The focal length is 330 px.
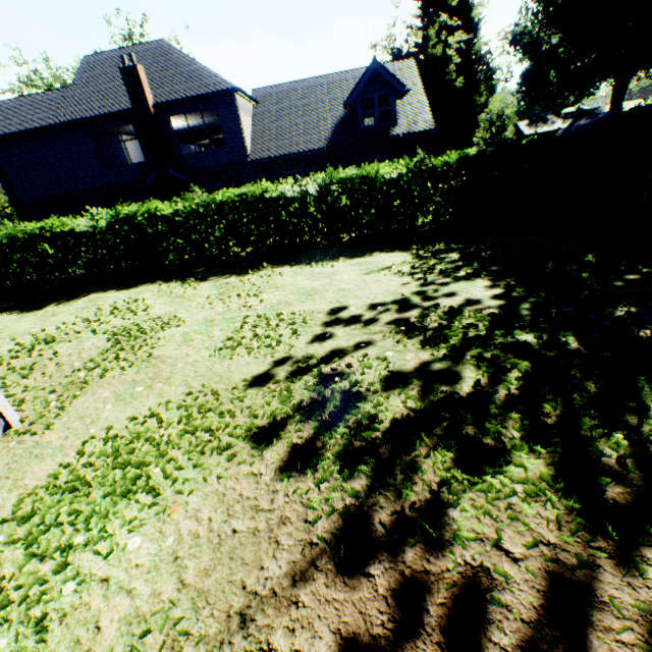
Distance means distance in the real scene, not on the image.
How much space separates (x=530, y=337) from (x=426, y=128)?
17.5 meters

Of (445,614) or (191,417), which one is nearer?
(445,614)

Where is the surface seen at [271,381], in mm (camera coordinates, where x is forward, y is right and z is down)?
(4680, -782, 797)

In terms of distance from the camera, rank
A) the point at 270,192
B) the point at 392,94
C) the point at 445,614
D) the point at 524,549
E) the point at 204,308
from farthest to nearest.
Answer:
the point at 392,94, the point at 270,192, the point at 204,308, the point at 524,549, the point at 445,614

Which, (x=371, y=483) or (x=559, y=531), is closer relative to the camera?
(x=559, y=531)

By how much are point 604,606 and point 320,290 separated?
6320mm

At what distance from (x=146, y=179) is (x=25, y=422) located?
18461mm

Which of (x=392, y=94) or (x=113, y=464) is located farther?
(x=392, y=94)

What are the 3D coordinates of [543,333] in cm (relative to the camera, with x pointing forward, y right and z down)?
(446, 298, 10)

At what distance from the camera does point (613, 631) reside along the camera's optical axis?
1817 mm

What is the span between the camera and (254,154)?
1903 cm

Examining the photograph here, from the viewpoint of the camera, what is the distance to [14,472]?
385cm

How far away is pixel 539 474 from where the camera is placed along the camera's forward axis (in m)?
2.61

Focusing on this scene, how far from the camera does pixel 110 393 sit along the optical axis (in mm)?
5145

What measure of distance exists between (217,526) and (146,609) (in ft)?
2.17

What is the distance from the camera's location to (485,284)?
20.7 feet

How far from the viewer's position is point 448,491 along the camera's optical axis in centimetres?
264

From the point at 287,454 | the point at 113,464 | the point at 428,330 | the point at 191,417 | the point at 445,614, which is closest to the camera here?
the point at 445,614

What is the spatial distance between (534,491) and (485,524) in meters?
0.48

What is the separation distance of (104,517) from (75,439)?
1.74 m

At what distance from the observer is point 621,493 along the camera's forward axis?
243cm

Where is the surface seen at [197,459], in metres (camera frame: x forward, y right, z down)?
(3.49, -1.38, 1.44)

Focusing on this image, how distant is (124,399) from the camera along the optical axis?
194 inches
